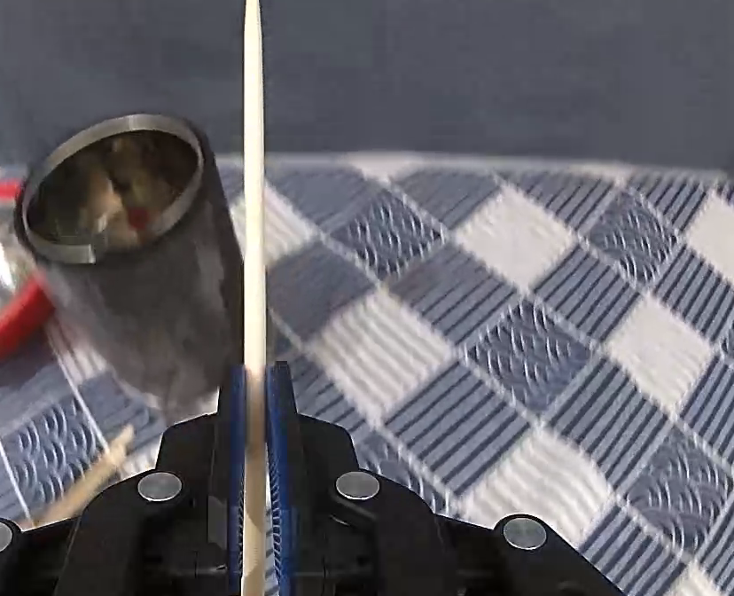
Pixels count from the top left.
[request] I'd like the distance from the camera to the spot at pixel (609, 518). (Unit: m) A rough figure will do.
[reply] 0.30
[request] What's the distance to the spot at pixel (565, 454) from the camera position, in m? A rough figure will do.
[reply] 0.32
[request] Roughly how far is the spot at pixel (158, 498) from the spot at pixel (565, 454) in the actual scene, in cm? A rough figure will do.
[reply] 30
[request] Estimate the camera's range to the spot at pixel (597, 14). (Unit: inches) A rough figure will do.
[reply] 13
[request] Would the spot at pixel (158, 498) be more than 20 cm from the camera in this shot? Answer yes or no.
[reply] No.
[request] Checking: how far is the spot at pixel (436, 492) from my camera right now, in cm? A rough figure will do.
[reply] 31
